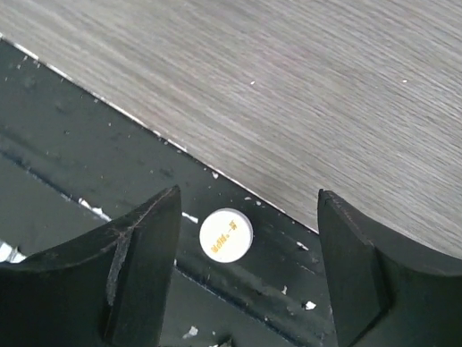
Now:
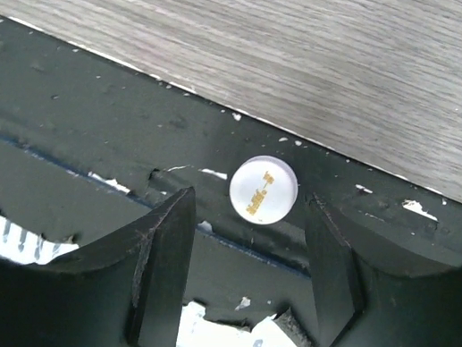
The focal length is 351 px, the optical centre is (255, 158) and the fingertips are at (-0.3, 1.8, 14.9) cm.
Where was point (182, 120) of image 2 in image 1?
[171, 170]
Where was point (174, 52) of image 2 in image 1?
[177, 118]
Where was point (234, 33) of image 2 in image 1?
[225, 114]
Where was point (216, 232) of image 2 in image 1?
[180, 267]
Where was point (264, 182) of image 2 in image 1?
[229, 228]
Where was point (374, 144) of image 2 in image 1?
[314, 213]
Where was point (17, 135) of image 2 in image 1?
[21, 157]
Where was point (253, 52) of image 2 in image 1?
[236, 130]
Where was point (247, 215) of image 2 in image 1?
[210, 252]
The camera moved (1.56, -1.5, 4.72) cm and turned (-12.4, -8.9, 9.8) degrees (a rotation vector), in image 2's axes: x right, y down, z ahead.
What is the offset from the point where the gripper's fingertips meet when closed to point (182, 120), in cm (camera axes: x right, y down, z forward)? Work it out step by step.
In image 1: (171, 170)
Lens distortion: small
With the camera's turn undone = (171, 170) rotated by (12.4, 8.9, -9.8) degrees = (223, 104)
Shift in x = 223 − 182 = 41 px
Pixels from centre = 223 − 255 = -32 px
Depth = (focal length × move right − pixels from centre × move ahead) ÷ shift = (351 × 1.56 − (-32) × 4.72) ÷ 41 = (547.56 − (-151.04)) ÷ 41 = 698.6 ÷ 41 = 17.0 cm
Right of the camera = (x − centre x) × depth ÷ focal length = (182 − 255) × 17.0 ÷ 351 = -3.5 cm
Down from the camera = (y − centre y) × depth ÷ focal length = (120 − 158) × 17.0 ÷ 351 = -1.8 cm
Offset = (right, down, depth) − fingertips = (-3.5, -1.8, 17.0) − (-0.3, 1.8, 14.9) = (-3.2, -3.6, 2.1) cm
If I closed now, would that point be between the fingertips? no
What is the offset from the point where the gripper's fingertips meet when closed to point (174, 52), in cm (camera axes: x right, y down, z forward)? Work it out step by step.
In image 1: (177, 118)
Lens distortion: small
With the camera's turn undone = (177, 118) rotated by (12.4, 8.9, -9.8) degrees = (218, 50)
Shift in x = 218 − 174 = 44 px
Pixels from centre = 218 − 255 = -37 px
Depth = (focal length × move right − pixels from centre × move ahead) ÷ shift = (351 × 1.56 − (-37) × 4.72) ÷ 44 = (547.56 − (-174.64)) ÷ 44 = 722.2 ÷ 44 = 16.4 cm
Right of the camera = (x − centre x) × depth ÷ focal length = (174 − 255) × 16.4 ÷ 351 = -3.8 cm
Down from the camera = (y − centre y) × depth ÷ focal length = (52 − 158) × 16.4 ÷ 351 = -5.0 cm
Offset = (right, down, depth) − fingertips = (-3.8, -5.0, 16.4) − (-0.3, 1.8, 14.9) = (-3.5, -6.8, 1.5) cm
If I closed now, would that point be between the fingertips? no
